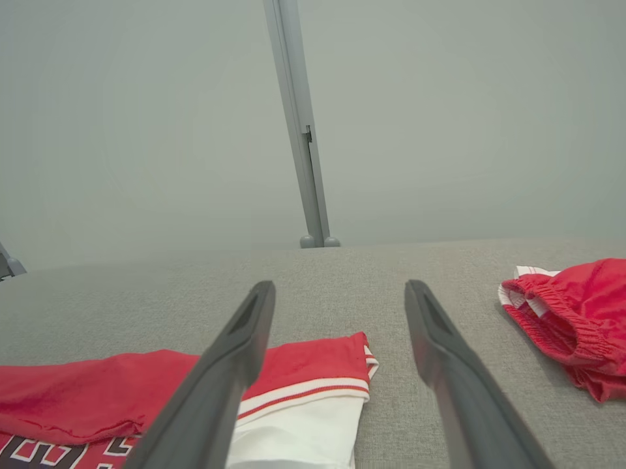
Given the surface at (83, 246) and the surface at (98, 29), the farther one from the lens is the surface at (83, 246).
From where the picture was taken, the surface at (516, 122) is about 0.619 meters away.
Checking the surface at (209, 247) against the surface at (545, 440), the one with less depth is the surface at (545, 440).
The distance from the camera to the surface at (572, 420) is 0.192 meters.
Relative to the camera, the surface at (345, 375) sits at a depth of 0.229 meters.
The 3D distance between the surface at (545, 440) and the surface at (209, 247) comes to 0.846 meters.
